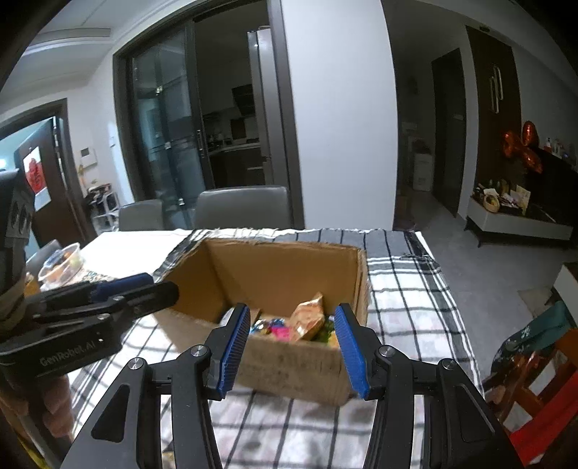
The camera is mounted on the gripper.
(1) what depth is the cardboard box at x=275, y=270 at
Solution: approx. 31.7 cm
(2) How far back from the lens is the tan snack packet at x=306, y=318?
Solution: approx. 28.8 cm
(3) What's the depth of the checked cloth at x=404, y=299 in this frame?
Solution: approx. 37.2 cm
